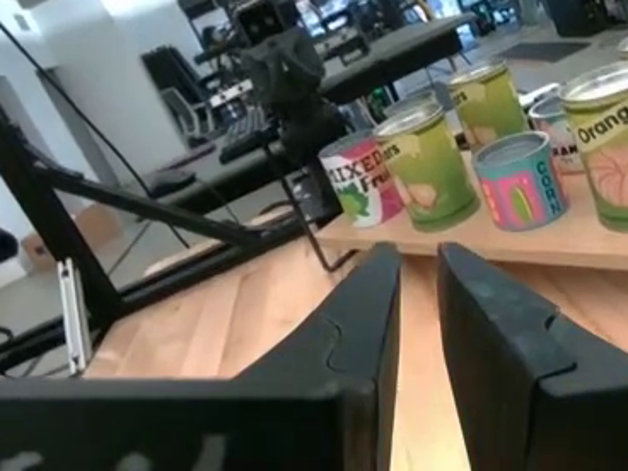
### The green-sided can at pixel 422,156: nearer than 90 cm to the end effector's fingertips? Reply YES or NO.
YES.

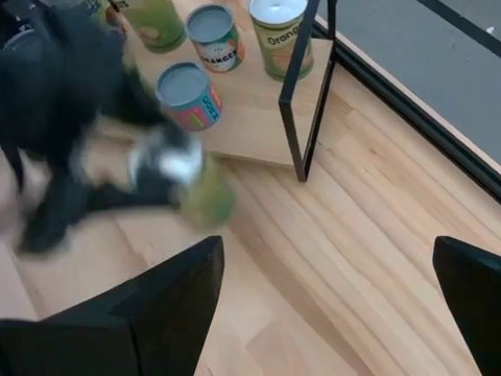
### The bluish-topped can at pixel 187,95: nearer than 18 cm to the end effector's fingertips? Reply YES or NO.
NO.

